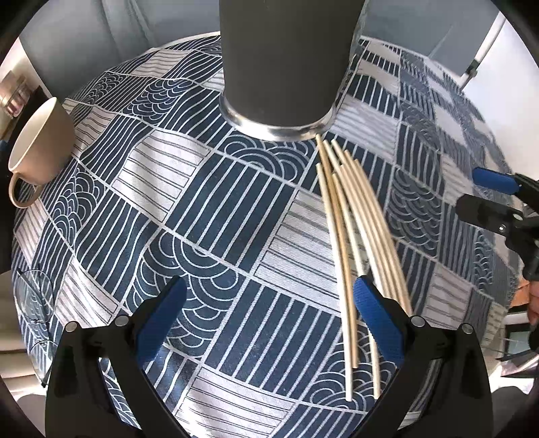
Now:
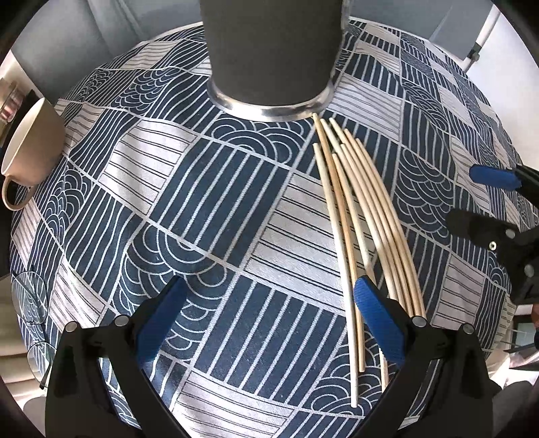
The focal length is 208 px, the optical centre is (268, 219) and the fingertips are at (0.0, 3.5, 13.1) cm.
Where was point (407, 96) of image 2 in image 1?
[404, 117]
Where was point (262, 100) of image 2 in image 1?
[272, 120]
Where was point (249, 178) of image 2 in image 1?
[259, 193]
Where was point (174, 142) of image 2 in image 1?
[189, 155]
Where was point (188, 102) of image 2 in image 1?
[201, 117]
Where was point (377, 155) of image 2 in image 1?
[372, 176]
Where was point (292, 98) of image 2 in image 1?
[300, 119]
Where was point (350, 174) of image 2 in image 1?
[347, 191]
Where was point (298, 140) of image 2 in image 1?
[303, 160]
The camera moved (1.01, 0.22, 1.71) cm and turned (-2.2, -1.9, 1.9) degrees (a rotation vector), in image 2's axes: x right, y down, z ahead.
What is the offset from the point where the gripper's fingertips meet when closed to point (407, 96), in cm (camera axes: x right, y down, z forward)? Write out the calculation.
In image 1: (404, 117)
Lens distortion: too large to triangulate
Depth: about 17.4 cm
Right of the camera: about 16.7 cm
Down from the camera: about -14.8 cm
Offset = (right, down, depth) - fingertips = (16.7, -14.8, 17.4) - (0.0, 3.5, 13.1) = (16.7, -18.3, 4.3) cm
Between the fingers? no
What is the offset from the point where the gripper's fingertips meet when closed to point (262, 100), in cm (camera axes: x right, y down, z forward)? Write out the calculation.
In image 1: (272, 120)
Lens distortion: noticeable, but triangulation still works here
Corrected for the turn = (272, 120) rotated by (2.2, 1.9, -1.9) degrees = (276, 110)
Shift in x = 276 - 262 = 14 px
Pixels from centre = 276 - 268 = 8 px
Depth = (focal length * move right - pixels from centre * move ahead) / shift = (208 * 1.01 - 8 * 1.71) / 14 = (210.08 - 13.68) / 14 = 196.4 / 14 = 14.0 cm
Right of the camera: about -0.4 cm
Down from the camera: about -9.1 cm
Offset = (right, down, depth) - fingertips = (-0.4, -9.1, 14.0) - (0.0, 3.5, 13.1) = (-0.4, -12.6, 0.9) cm
Between the fingers? no
